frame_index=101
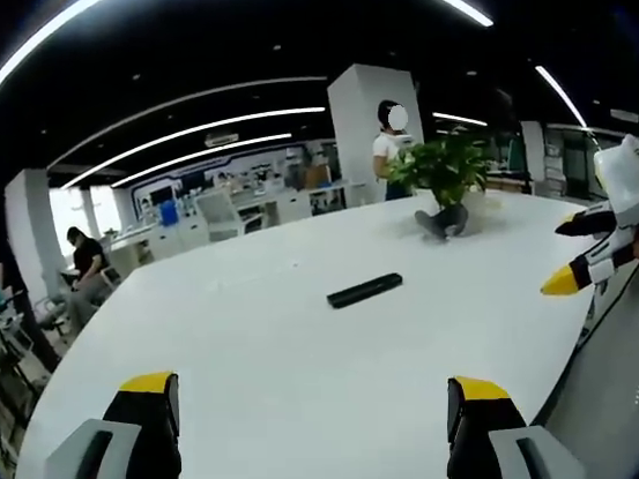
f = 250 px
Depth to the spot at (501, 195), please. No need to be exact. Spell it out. one hundred thirteen centimetres
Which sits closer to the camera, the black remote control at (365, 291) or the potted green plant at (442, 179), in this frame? the black remote control
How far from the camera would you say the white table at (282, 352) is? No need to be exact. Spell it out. thirty-two centimetres
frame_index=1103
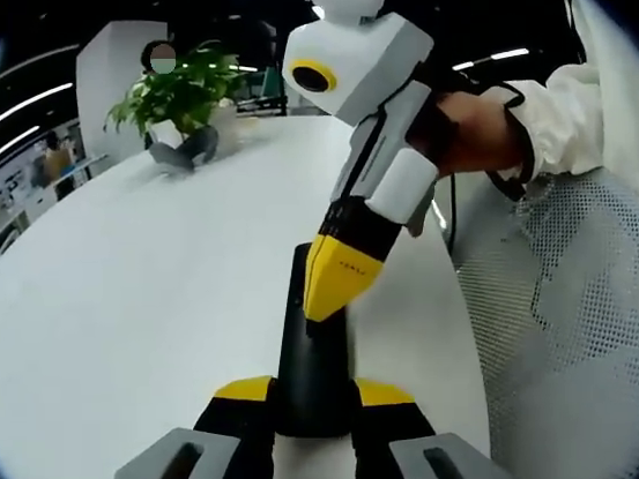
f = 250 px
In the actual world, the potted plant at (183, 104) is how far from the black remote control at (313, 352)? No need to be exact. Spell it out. fifty-nine centimetres
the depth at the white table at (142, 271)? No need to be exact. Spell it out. twenty centimetres
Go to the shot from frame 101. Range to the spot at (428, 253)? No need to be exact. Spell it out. fifty-six centimetres
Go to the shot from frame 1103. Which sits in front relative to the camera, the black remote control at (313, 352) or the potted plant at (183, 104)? the black remote control
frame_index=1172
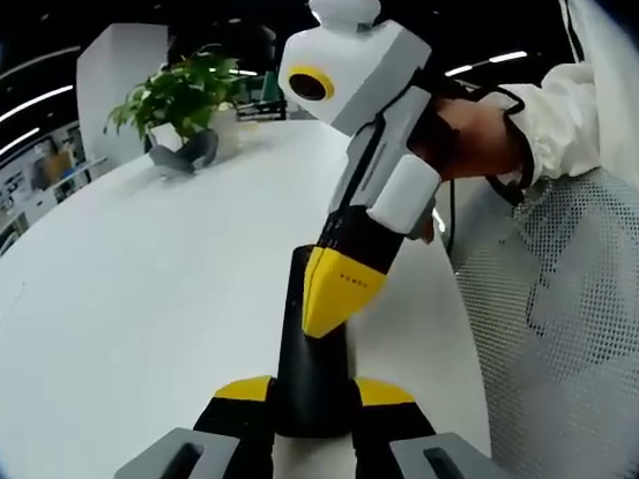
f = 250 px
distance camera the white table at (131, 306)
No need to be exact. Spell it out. sixteen centimetres
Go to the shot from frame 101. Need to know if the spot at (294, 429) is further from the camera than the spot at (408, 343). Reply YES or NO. NO
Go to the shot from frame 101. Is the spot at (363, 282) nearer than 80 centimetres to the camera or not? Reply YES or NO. YES
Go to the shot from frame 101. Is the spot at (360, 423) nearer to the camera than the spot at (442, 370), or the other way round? the spot at (360, 423)
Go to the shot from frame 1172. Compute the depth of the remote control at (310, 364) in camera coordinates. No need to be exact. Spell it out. eleven centimetres
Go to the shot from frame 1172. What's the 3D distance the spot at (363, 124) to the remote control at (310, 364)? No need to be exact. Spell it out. thirteen centimetres
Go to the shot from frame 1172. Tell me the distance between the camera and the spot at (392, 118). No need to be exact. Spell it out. ten centimetres
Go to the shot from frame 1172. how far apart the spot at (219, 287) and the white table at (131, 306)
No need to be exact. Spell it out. nine centimetres
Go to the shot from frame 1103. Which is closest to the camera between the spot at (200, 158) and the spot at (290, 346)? the spot at (290, 346)
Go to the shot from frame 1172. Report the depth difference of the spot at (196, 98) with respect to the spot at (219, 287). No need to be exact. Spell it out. twenty-six centimetres
